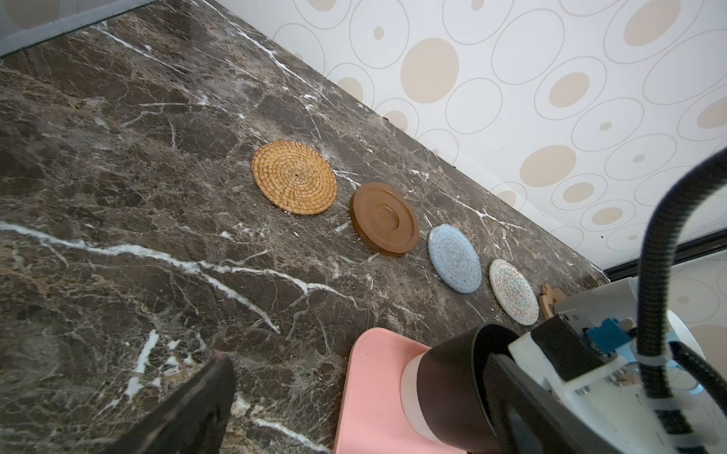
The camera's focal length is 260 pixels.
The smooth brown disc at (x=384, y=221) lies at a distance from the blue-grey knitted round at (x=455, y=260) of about 130 millimetres.
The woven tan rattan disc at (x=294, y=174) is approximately 106 millimetres in width.
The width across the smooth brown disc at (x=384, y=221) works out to 105 millimetres.
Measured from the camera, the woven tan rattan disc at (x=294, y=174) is 316 millimetres away.
